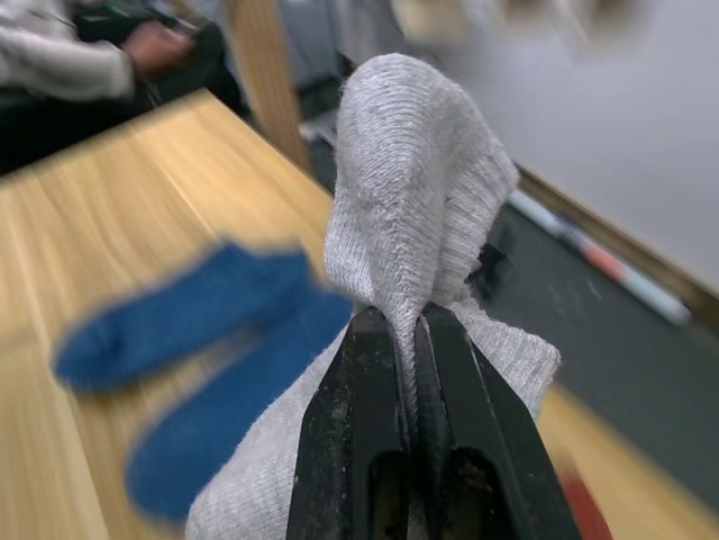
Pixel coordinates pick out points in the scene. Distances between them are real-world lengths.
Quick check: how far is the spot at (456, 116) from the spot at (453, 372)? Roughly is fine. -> ~56 mm
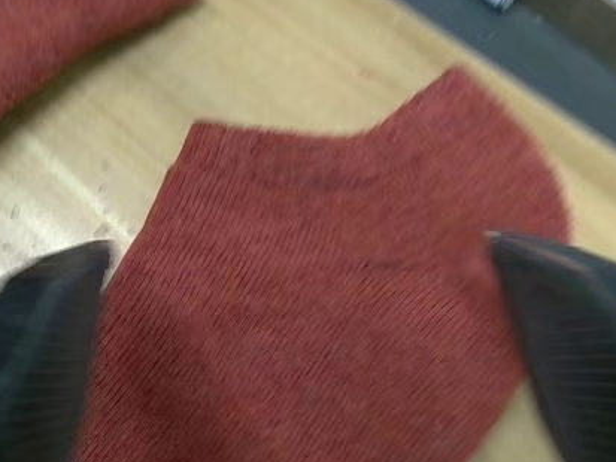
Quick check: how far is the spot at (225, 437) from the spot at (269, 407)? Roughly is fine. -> ~11 mm
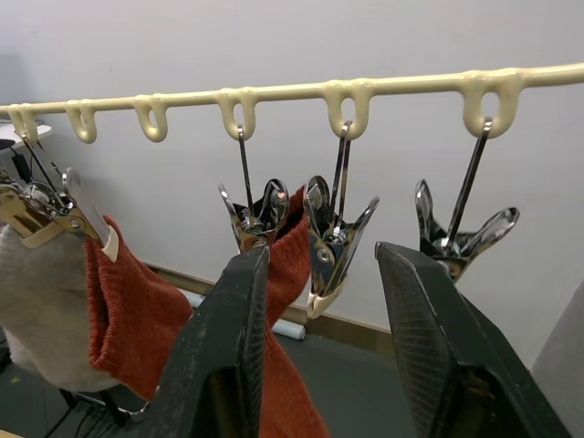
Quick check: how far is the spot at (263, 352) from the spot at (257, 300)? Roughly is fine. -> ~11 mm
